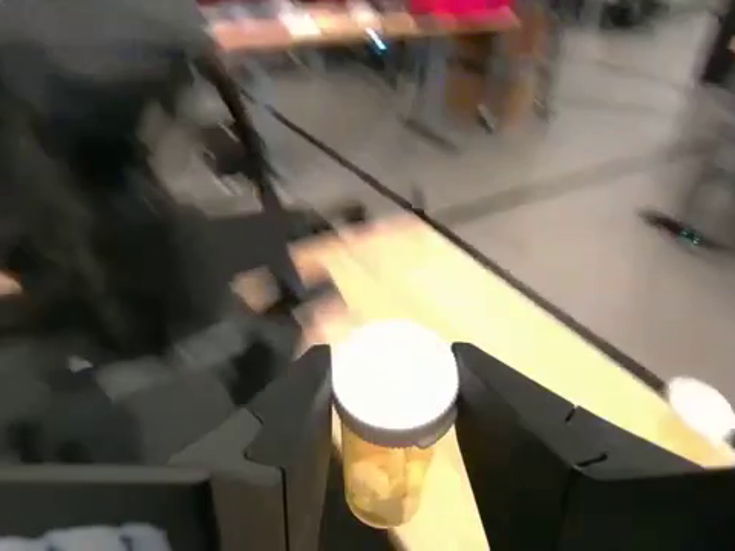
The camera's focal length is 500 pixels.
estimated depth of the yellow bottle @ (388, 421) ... 0.09m
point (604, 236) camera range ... 2.44m
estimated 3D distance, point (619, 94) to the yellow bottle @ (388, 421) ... 4.88m
